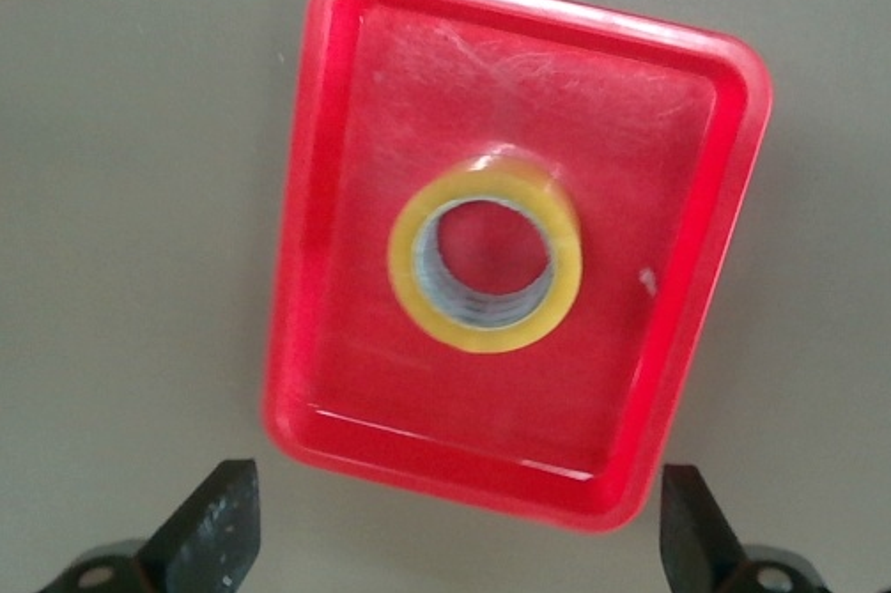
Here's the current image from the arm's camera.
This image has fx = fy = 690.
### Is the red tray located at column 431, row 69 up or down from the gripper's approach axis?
up

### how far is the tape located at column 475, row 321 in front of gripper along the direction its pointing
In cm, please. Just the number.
25.3

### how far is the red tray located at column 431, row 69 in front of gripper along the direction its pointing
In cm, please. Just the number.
26.9

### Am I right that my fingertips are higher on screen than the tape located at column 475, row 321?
no

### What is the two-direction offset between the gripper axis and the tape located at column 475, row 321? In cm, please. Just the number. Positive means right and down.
-1.0, 2.4

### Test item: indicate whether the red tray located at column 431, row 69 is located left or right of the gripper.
left

